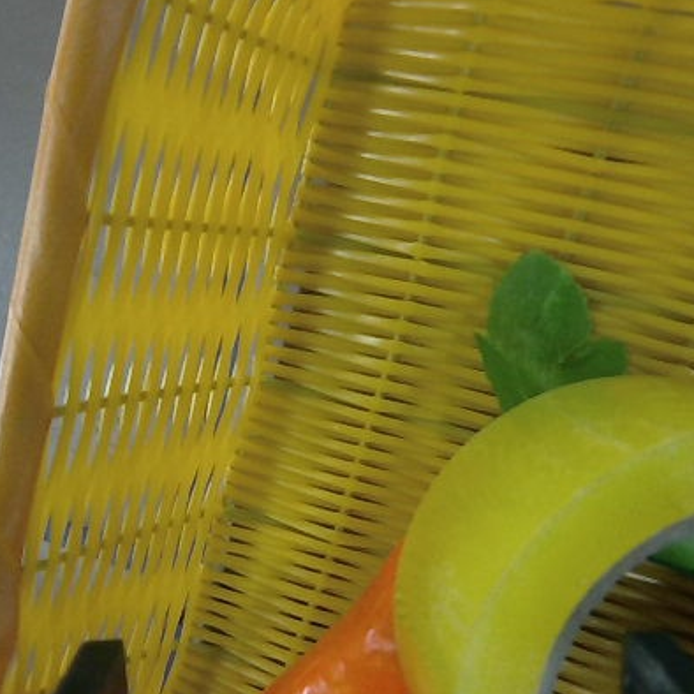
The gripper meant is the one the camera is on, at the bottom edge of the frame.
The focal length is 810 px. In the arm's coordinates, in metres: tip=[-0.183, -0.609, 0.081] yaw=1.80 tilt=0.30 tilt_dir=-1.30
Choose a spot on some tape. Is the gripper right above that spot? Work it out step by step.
Tape: pixel (605, 471)
Where the gripper would land: (387, 625)
Error right in the image ≈ 0.042 m
Error up in the image ≈ 0.043 m
Image right, in the arm's axes = (cos(yaw), sin(yaw)) = (cos(1.80), sin(1.80)) = (-0.227, 0.974)
Image up, in the arm's axes = (-sin(yaw), cos(yaw)) = (-0.974, -0.227)
Move = error right × image right + error up × image up = 0.042 × (-0.227, 0.974) + 0.043 × (-0.974, -0.227) = (-0.051, 0.031) m
Goal = tip + move = (-0.183, -0.609) + (-0.051, 0.031) = (-0.234, -0.578) m
Distance to move = √((-0.051)² + 0.031²) = 0.060 m
Lined up (within 0.02 m)? 0.060 ≥ 0.02, so no
